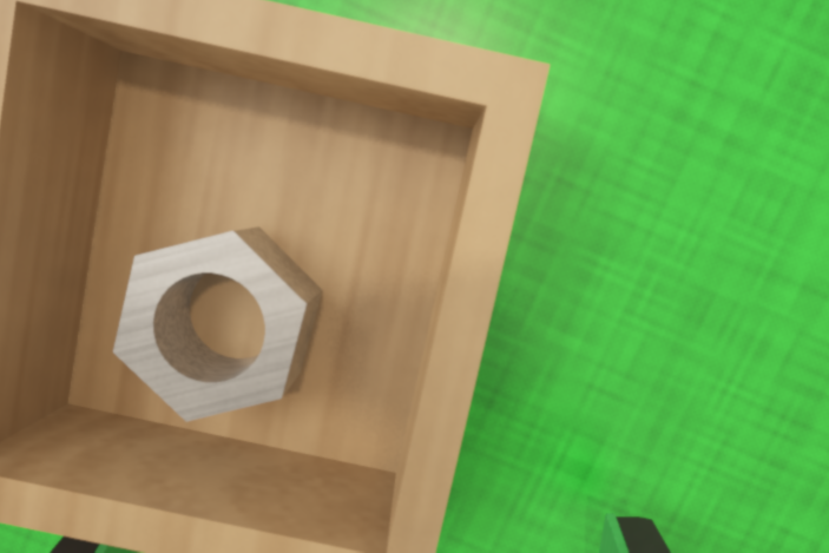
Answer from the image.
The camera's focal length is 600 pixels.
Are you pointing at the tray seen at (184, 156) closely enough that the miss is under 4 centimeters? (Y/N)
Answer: N
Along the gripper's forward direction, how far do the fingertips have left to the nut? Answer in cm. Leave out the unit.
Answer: 1.2
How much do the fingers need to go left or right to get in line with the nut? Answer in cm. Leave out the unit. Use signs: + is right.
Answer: -3.8
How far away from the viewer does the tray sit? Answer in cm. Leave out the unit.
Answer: 12.4
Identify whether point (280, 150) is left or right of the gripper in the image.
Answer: left
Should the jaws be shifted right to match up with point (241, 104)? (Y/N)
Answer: N
